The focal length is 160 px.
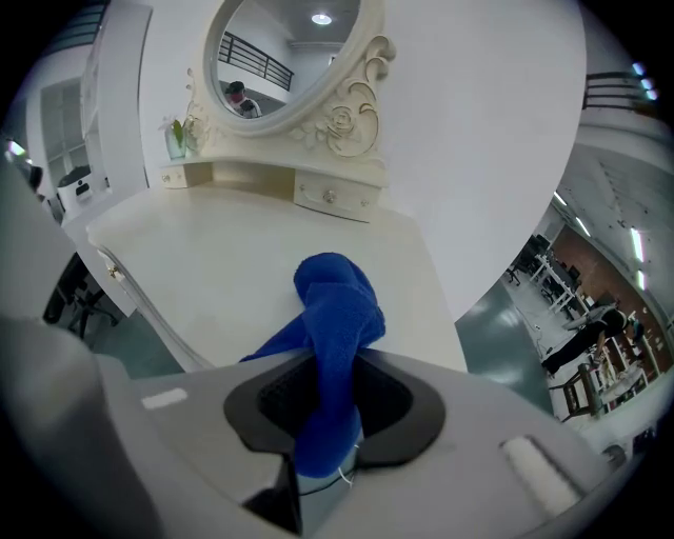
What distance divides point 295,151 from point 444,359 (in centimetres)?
49.8

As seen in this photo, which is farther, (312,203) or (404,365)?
(312,203)

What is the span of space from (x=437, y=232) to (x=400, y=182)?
0.17 metres

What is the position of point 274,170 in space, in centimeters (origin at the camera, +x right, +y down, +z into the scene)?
(-17.2, -26.8, 37.4)

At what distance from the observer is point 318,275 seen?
12.6 centimetres

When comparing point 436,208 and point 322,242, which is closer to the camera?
point 322,242

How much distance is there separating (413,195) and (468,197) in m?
0.15

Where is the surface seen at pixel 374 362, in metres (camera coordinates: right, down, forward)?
(0.019, 0.050, 0.076)

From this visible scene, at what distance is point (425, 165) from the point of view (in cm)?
30.0

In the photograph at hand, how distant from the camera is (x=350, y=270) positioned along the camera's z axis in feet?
0.43

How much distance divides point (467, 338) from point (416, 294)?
58.62 inches

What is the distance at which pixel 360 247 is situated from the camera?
254 millimetres

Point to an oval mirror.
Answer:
[281,59]

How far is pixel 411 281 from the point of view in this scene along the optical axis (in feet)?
0.71

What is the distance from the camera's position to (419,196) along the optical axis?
0.35 meters

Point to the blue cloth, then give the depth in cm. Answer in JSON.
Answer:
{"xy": [334, 316], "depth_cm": 9.5}

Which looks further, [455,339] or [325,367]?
[455,339]

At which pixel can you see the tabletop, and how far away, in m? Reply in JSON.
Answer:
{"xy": [231, 252], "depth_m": 0.199}

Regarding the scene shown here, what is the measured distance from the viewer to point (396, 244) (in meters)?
0.28

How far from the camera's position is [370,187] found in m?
0.26
